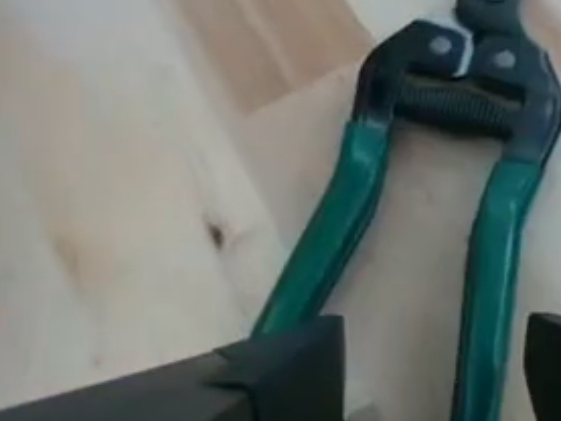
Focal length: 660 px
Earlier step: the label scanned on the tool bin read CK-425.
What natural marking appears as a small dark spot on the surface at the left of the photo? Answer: a wood knot
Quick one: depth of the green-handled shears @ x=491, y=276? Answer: 5.0 in.
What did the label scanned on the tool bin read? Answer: The label on the tool bin read CK-425.
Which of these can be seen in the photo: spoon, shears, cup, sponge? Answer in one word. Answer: Shears
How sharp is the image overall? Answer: The image is somewhat soft and blurry.
